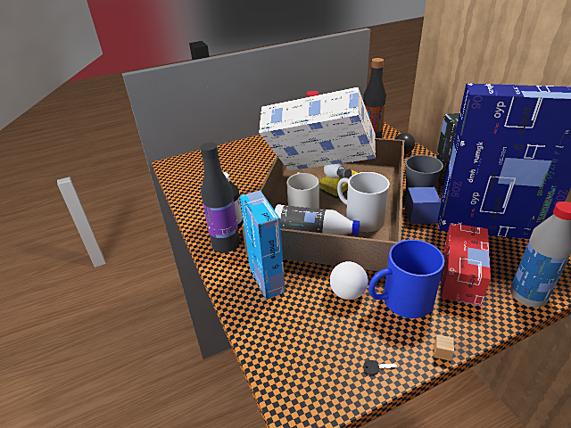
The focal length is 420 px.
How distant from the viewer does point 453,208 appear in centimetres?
85.8

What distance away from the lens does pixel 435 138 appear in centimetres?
146.1

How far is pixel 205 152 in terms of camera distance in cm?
74.8

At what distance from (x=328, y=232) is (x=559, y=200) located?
17.19 inches

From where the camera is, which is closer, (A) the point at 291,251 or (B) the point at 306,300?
(B) the point at 306,300

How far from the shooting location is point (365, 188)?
0.930 m

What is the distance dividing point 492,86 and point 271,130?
0.418 m

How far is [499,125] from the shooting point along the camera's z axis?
73.7cm

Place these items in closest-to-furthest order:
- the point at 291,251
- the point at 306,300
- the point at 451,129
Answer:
the point at 306,300 < the point at 291,251 < the point at 451,129

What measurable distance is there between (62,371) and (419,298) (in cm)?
163.0

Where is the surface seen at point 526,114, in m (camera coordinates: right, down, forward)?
(0.408, -0.168, 0.716)

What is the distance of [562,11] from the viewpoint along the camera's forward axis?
96.1cm

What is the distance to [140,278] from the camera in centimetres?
214.6

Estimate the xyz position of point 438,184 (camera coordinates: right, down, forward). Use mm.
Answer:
(374, -73, 1035)

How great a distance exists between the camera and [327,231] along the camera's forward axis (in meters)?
0.849

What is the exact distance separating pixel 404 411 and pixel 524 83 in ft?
3.817

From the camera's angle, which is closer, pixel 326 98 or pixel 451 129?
pixel 326 98

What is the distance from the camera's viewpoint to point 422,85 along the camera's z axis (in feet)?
4.733

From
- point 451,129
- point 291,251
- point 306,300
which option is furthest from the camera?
point 451,129

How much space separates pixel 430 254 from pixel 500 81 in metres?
0.704

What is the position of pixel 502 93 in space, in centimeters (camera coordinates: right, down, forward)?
(36.7, -20.4, 71.5)

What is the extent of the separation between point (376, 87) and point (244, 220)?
58.9cm

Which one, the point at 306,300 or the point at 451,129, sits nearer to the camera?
the point at 306,300
